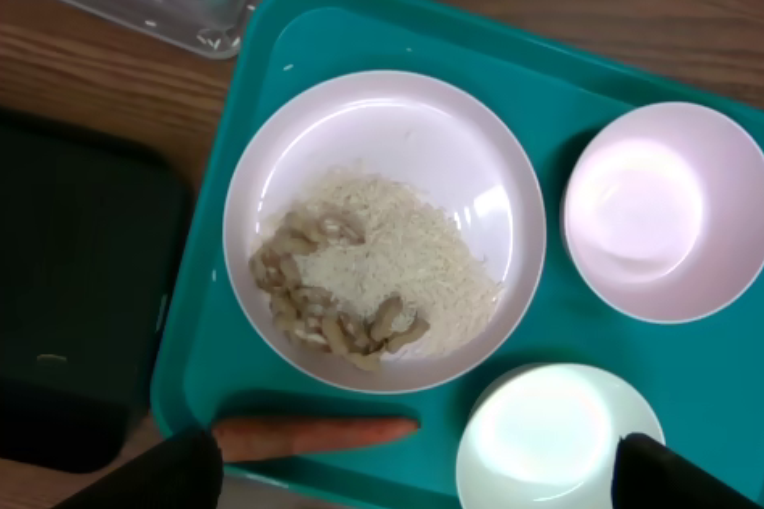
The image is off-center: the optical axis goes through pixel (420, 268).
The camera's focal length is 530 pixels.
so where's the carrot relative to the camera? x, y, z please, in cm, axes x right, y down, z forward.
(-9.0, 9.7, 30.1)
